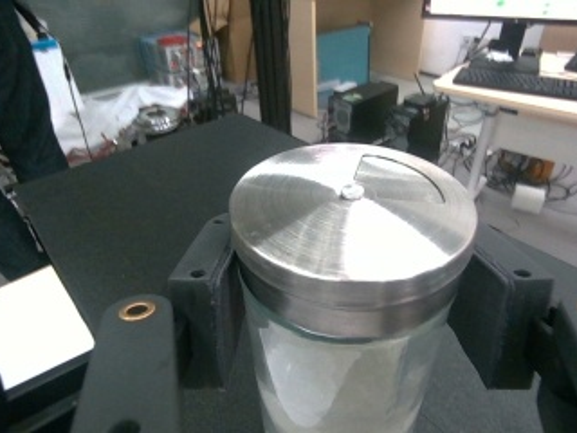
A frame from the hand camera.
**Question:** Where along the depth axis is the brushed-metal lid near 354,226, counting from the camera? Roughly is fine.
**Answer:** 8 centimetres.

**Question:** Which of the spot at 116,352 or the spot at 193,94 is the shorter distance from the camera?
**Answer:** The spot at 116,352.

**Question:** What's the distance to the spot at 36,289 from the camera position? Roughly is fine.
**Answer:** 52 centimetres.

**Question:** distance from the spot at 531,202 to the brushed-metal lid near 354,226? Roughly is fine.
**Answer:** 197 centimetres.

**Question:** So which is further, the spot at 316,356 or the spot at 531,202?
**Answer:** The spot at 531,202.

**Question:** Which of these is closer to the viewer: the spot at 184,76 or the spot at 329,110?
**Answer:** The spot at 329,110.

